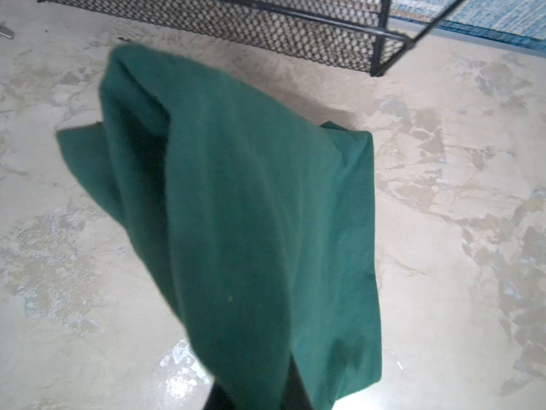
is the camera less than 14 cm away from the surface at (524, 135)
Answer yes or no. no
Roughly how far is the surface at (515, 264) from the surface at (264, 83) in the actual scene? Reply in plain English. From the surface at (515, 264) to the surface at (264, 83) it is 31.9 cm.
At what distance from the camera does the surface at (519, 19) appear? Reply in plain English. In this image, the depth of the surface at (519, 19) is roughly 27.5 cm.
